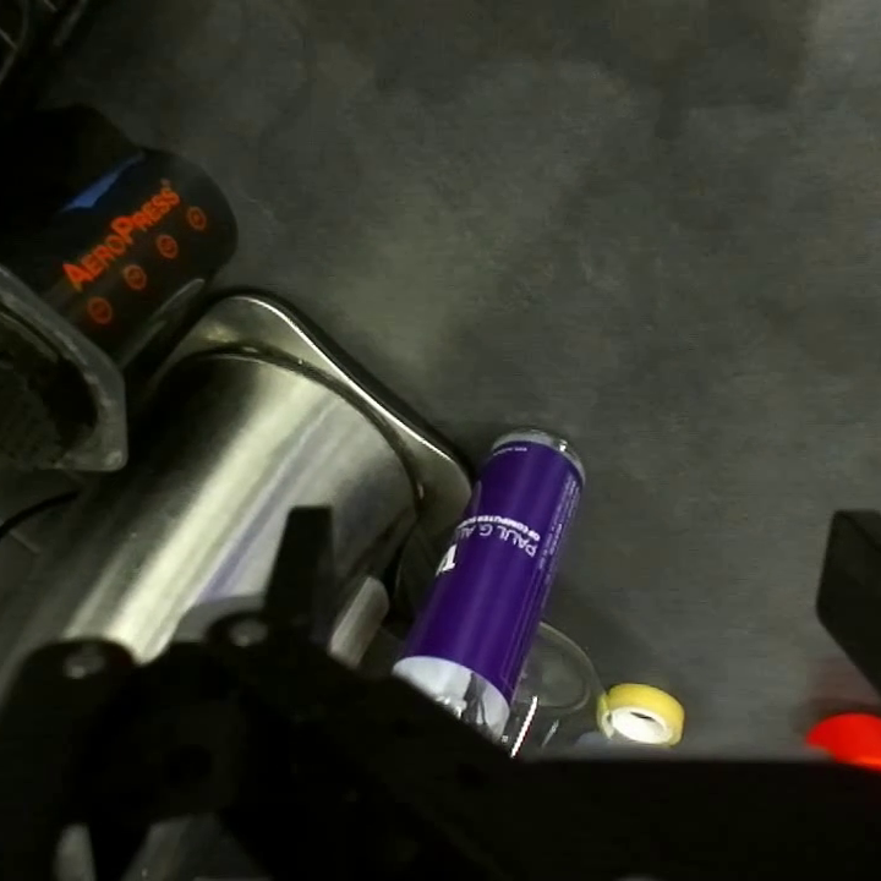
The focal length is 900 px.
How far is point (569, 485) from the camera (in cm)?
40.8
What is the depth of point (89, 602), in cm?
35.8
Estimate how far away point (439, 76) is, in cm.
32.6
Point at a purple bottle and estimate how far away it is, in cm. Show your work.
Pixel: (496, 563)
Opposite edges: (440, 562), (548, 594)
Size in pixels = sqrt((548 - 440)^2 + (594 - 562)^2) = 113 px
Physical size ≈ 4.6 cm
Distance = focal length * physical size / size in pixels = 900 * 4.6 / 113 = 36.6 cm
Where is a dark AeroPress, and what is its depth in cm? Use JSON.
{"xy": [120, 252], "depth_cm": 35.2}
